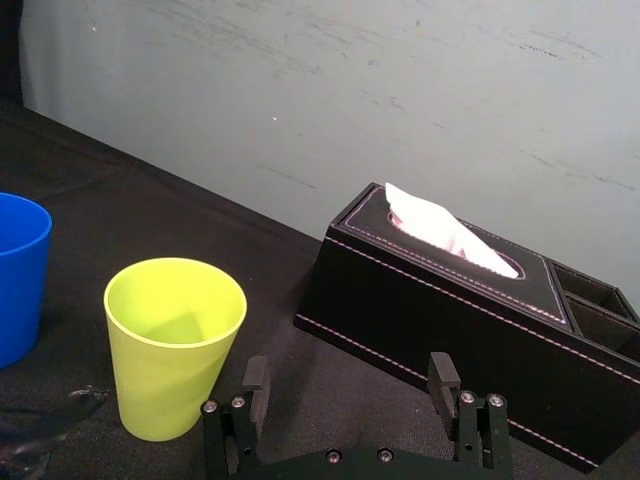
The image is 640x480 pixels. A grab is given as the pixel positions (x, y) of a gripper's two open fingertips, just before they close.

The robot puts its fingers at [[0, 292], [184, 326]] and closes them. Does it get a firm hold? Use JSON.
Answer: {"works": false, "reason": "slips"}

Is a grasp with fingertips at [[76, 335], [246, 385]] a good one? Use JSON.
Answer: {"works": true}

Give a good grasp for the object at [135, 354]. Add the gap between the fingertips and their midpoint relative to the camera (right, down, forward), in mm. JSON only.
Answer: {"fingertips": [[78, 335], [255, 348]], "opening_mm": 85, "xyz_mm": [-77, 49, 198]}

